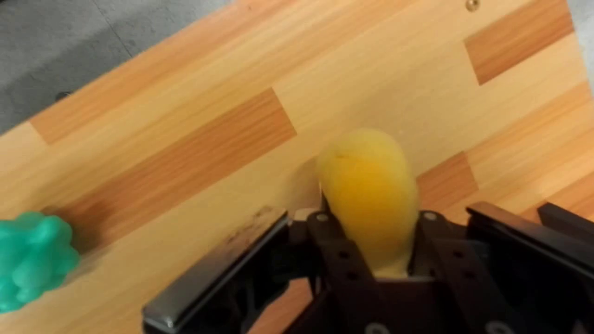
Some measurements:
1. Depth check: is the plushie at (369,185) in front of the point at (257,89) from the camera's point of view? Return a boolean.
true
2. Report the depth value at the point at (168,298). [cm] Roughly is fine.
That's 9 cm.
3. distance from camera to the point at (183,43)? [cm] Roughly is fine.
Somewhere near 18 cm.
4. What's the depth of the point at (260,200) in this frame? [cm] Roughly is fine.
That's 20 cm.
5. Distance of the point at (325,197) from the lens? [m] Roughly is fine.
It's roughly 0.16 m from the lens.
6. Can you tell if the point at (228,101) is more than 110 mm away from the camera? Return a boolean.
true
